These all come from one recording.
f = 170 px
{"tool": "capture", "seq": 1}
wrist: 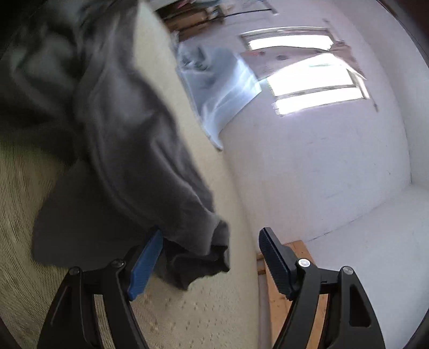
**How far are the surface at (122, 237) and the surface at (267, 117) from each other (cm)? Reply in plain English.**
roughly 135.6 cm

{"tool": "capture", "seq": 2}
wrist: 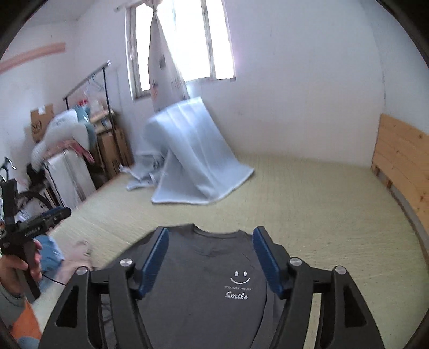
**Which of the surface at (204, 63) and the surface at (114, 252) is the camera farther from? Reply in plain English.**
The surface at (204, 63).

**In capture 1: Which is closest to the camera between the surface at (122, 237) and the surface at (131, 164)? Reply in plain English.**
That's the surface at (131, 164).

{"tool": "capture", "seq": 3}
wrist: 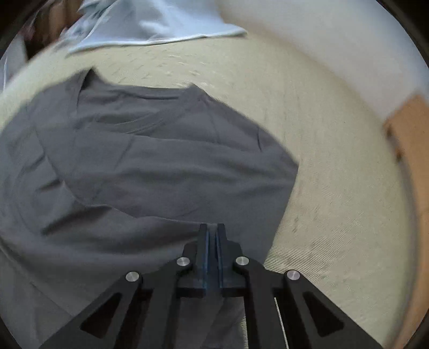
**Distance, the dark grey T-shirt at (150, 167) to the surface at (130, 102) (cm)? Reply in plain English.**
Roughly 9.7 cm.

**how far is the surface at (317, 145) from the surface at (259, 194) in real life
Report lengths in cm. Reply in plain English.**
That's roughly 16.2 cm.

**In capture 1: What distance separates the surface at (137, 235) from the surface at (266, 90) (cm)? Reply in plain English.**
144.5 cm or so.

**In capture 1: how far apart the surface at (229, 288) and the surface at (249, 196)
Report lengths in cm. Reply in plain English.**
I get 98.8 cm.

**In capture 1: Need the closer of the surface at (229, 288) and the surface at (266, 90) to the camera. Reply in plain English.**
The surface at (229, 288), I think.

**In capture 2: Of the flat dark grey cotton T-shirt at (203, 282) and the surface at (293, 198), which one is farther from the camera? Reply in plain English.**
Probably the surface at (293, 198).

